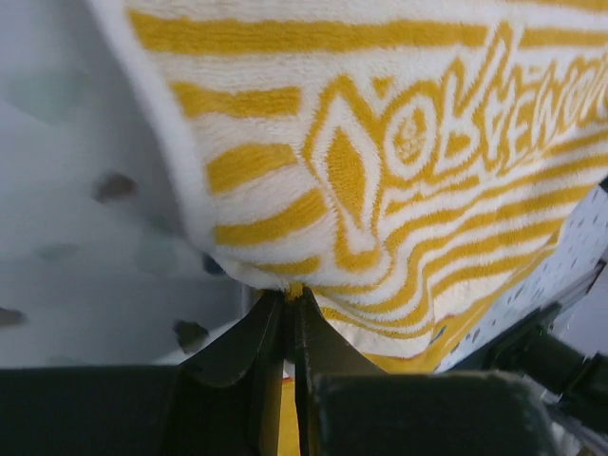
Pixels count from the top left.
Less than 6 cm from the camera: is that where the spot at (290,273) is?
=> No.
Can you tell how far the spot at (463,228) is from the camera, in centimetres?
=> About 20.5 cm.
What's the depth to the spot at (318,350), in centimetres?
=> About 8.2 cm.
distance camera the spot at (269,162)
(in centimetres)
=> About 11.0 cm.
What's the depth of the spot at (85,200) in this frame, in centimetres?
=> About 9.2 cm.
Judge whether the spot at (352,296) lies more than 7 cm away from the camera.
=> Yes.
